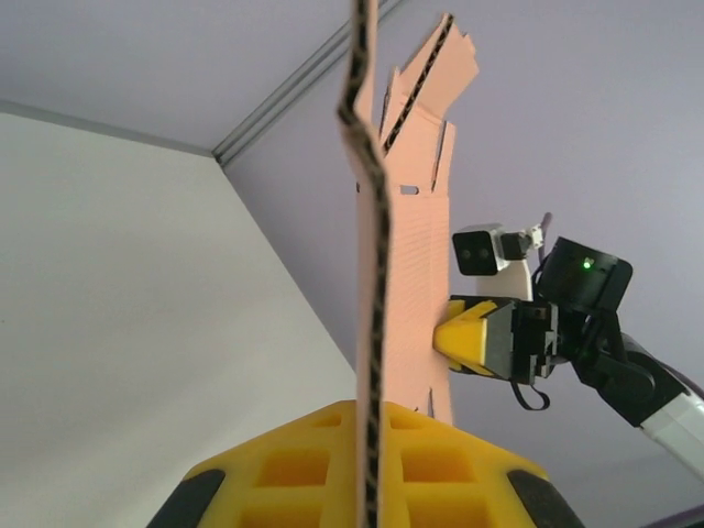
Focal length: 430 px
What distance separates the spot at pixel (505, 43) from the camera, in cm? 71.8
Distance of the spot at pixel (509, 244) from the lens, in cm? 34.5
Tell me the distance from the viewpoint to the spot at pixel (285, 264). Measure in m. 0.857
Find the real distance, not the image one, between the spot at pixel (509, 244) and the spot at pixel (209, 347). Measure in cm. 37.3
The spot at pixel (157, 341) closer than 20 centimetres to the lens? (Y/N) N.
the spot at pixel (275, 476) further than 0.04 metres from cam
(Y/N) Y.
